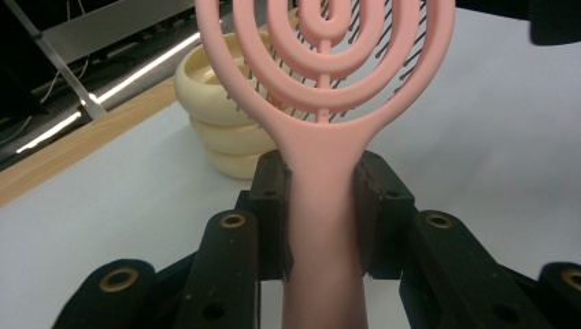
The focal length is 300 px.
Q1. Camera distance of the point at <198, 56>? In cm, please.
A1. Maybe 25.2 cm.

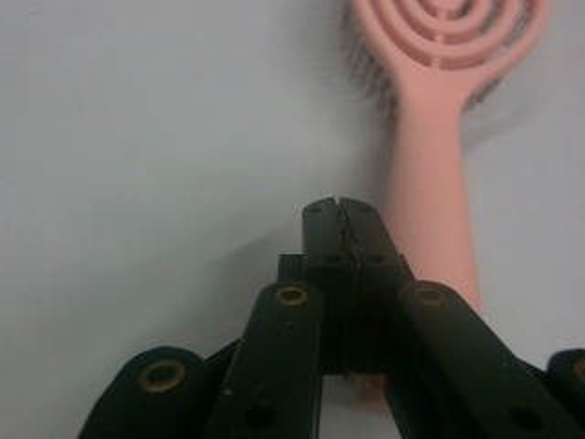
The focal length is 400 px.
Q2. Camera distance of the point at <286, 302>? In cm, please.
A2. Maybe 7.1 cm.

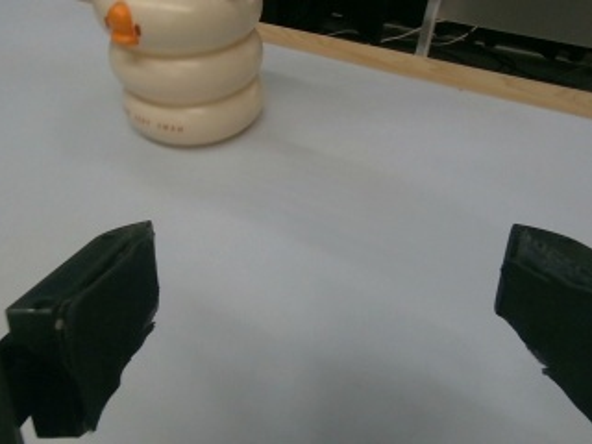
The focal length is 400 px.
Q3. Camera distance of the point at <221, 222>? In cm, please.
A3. Maybe 23.1 cm.

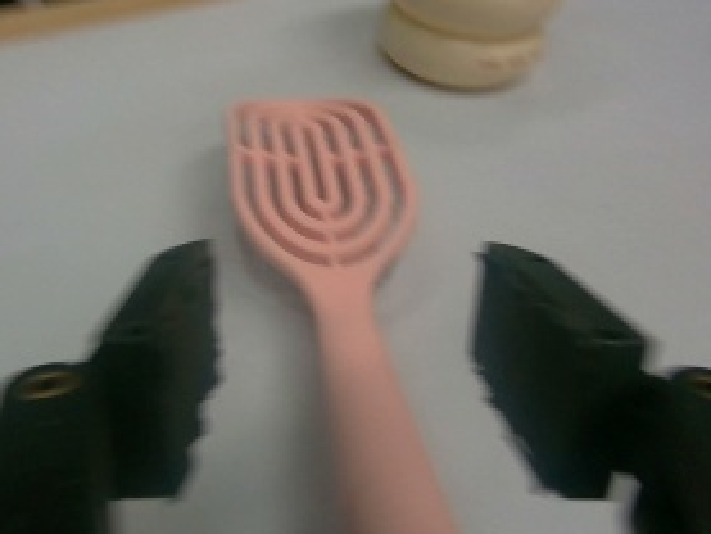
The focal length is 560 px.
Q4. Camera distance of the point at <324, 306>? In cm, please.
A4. Maybe 19.3 cm.

